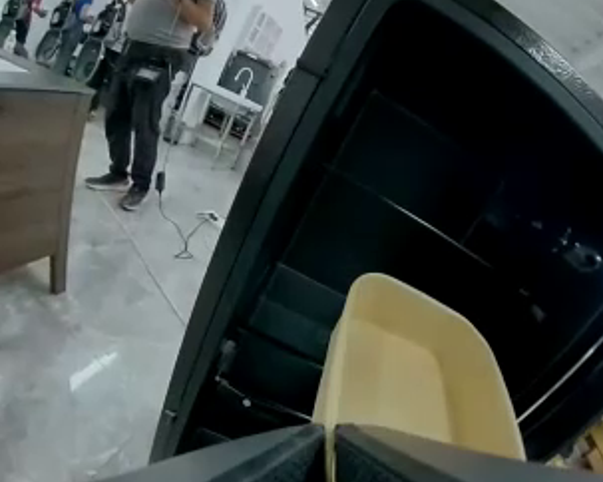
- Is the distance from the camera to pixel [530, 80] greater than the distance to pixel [213, 224]?
- nope
- Could you tell me how far apart the container @ [418, 369] and pixel [231, 76] really are?
- 3.79 m
- The container @ [418, 369] is how far from the camera?
- 0.18 m
- Give me the depth of pixel [231, 76].
- 3.29 m
- Measure how far pixel [213, 224] and pixel [249, 126] are from each other.
- 1.88 m
- Can you tell me which is farther away, pixel [108, 469] or pixel [249, 126]?
- pixel [249, 126]
